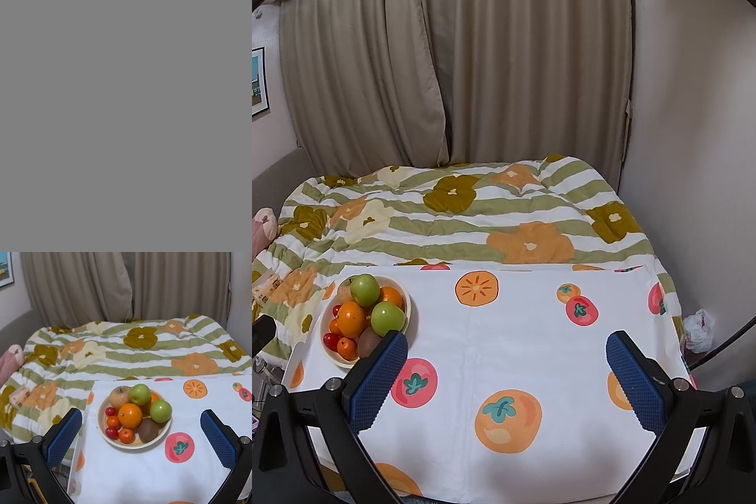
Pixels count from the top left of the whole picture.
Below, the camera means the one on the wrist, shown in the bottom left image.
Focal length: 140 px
sensor-to-green-striped flowered quilt seen at [133, 353] distance: 36.4 in
the white fruit-print cloth seen at [226, 410] to the green-striped flowered quilt seen at [133, 353] straight line: 27.3 in
the white fruit-print cloth seen at [226, 410] z-depth: 13.3 in
